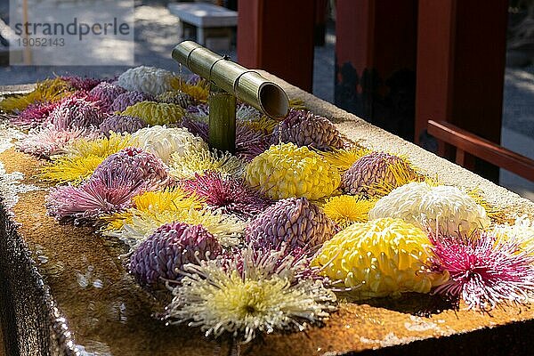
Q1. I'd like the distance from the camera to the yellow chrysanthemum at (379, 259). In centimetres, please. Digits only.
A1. 133.7

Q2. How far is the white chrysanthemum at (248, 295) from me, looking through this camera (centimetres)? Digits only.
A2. 128.1

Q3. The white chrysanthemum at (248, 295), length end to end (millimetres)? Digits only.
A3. 170

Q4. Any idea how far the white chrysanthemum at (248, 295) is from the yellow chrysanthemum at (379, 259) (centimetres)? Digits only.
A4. 15.7

